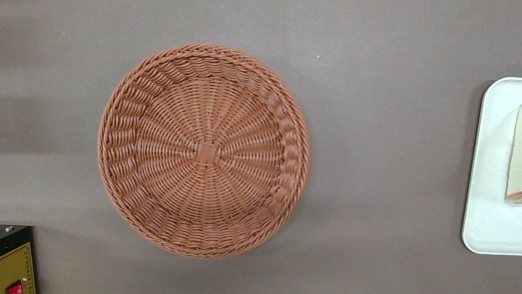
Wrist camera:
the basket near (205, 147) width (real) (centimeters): 28.9
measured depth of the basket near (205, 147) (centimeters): 56.9
